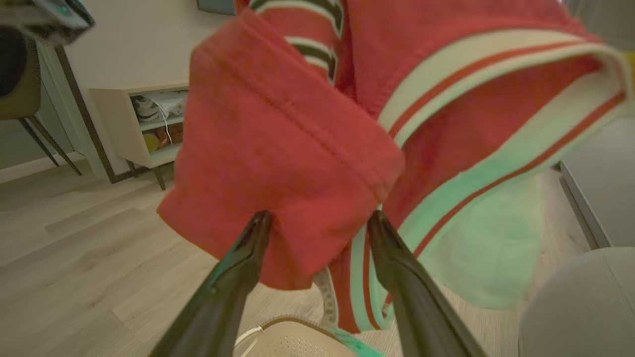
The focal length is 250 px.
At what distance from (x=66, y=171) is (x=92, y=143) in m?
0.636

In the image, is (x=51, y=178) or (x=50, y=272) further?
(x=51, y=178)

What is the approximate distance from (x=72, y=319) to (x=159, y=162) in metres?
0.815

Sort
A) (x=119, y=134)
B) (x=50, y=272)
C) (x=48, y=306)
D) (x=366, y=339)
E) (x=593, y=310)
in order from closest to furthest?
(x=593, y=310) < (x=366, y=339) < (x=48, y=306) < (x=50, y=272) < (x=119, y=134)

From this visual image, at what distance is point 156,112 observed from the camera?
4.190ft

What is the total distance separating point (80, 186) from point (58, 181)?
9.16 inches

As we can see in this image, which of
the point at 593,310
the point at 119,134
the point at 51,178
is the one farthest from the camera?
the point at 51,178

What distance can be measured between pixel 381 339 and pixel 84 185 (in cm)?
178.4

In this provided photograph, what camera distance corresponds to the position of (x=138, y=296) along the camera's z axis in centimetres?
72.7

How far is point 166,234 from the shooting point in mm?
997

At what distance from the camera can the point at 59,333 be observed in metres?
0.620

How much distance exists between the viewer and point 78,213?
1.163m

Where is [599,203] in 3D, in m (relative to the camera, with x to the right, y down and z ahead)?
(0.990, 0.081, 0.834)

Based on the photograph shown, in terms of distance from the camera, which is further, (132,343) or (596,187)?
(596,187)

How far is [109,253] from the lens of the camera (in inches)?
35.75

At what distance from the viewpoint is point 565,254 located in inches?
33.17

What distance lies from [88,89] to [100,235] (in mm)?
786

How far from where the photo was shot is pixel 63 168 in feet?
5.528

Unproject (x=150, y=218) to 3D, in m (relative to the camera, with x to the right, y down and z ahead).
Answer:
(-0.745, 0.174, 1.106)

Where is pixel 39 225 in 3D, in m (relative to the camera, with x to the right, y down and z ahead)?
(-1.254, 0.206, 1.077)

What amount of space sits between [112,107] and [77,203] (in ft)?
1.739

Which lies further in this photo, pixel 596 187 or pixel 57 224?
pixel 57 224

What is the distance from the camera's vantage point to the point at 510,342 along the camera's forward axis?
0.581 meters
